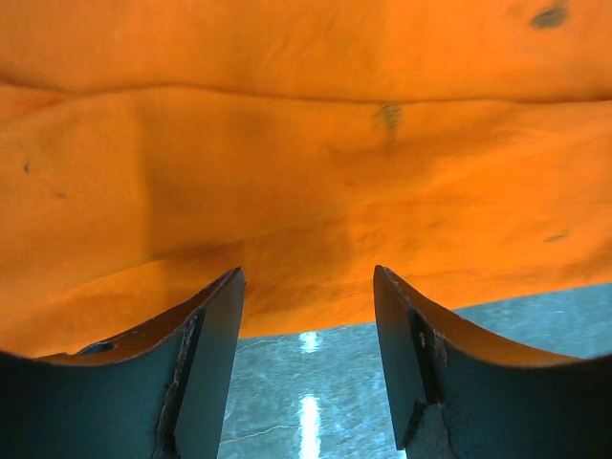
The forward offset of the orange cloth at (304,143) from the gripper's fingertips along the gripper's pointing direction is 44 mm.
